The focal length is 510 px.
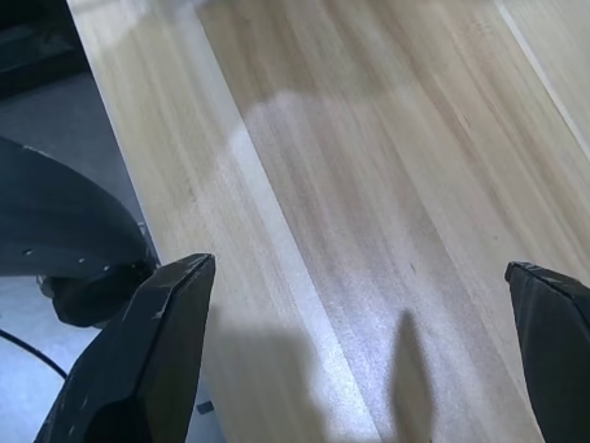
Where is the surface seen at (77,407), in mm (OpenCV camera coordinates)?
(-32, 27, 75)

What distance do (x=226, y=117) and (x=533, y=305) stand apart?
15.9 cm

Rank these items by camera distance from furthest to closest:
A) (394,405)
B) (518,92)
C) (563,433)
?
(518,92), (394,405), (563,433)

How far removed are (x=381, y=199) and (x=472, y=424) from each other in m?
0.10

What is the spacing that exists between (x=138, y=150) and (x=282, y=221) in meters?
0.07

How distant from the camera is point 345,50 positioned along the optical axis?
0.24 m

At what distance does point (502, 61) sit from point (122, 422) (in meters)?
0.23

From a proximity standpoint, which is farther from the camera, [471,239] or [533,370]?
[471,239]

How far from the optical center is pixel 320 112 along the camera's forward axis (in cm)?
23.0

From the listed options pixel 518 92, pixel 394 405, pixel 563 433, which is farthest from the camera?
pixel 518 92

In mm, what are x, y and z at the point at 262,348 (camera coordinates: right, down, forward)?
(-12, 49, 197)

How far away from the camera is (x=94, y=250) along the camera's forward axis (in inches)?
15.28

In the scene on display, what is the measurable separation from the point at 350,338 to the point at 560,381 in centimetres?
10.7

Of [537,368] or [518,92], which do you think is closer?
[537,368]

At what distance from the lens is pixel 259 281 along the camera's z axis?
0.674 feet

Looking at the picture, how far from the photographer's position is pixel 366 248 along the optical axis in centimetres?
20.9

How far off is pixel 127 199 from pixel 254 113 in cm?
65.6

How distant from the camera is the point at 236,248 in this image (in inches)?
8.27

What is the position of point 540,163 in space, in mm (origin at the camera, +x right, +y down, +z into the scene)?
(108, -26, 221)

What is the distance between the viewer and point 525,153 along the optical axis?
0.22m

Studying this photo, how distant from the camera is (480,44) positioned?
0.24 metres

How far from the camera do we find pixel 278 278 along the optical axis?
205 millimetres

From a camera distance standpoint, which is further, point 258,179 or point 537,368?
point 258,179
